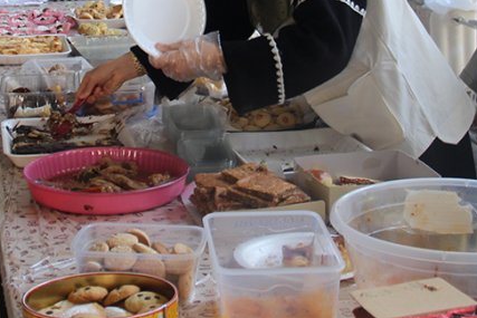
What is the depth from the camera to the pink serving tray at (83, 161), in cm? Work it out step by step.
Edges: (25, 180), (187, 180)
Real size parallel to the image plane ≈ 28.9 cm
Apparent size = 187 - 25 = 162 px
Focal length ≈ 1110 px
Depth = focal length × real size / apparent size = 1110 × 28.9 / 162 = 198.0 cm
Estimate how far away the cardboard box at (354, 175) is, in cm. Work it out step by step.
Edges: (300, 186), (431, 169)
Real size parallel to the image plane ≈ 24.4 cm
Apparent size = √((431 - 300)² + (186 - 169)²) = 132 px
Depth = focal length × real size / apparent size = 1110 × 24.4 / 132 = 205.2 cm
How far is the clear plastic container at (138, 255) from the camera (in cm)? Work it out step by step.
Edges: (72, 239), (197, 270)
Real size parallel to the image plane ≈ 18.7 cm
Apparent size = √((197 - 72)² + (270 - 239)²) = 129 px
Depth = focal length × real size / apparent size = 1110 × 18.7 / 129 = 160.9 cm
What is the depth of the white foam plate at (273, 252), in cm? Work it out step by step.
Edges: (233, 252), (313, 249)
Real size parallel to the image plane ≈ 11.2 cm
Apparent size = √((313 - 233)² + (252 - 249)²) = 80 px
Depth = focal length × real size / apparent size = 1110 × 11.2 / 80 = 155.4 cm
